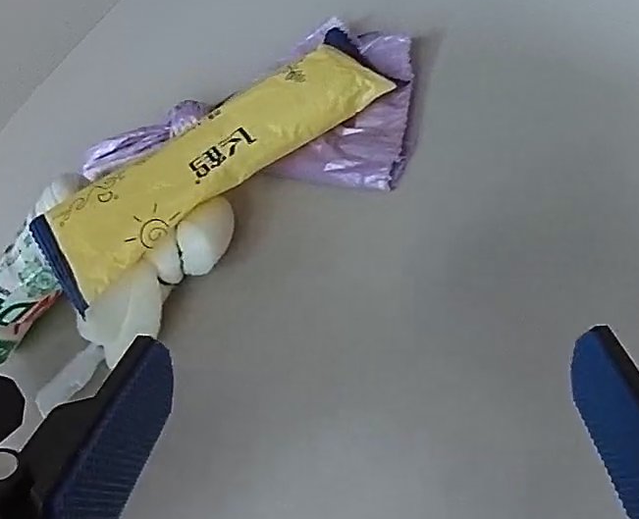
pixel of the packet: column 213, row 161
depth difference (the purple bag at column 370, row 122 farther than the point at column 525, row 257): 49 mm
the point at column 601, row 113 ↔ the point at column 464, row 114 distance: 51 mm
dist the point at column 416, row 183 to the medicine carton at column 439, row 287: not in frame
